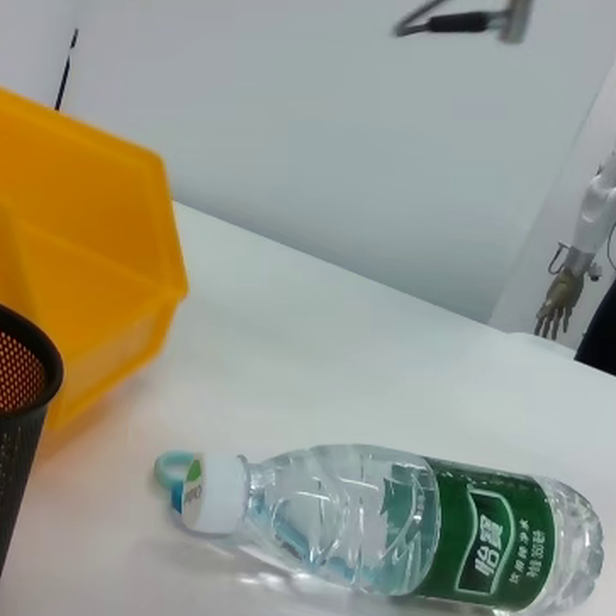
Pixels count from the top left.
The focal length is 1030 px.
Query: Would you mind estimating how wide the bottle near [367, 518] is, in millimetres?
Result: I'd put it at 58 mm.
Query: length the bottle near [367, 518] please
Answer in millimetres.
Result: Around 180 mm long.
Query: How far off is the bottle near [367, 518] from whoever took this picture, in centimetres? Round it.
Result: Its depth is about 41 cm.
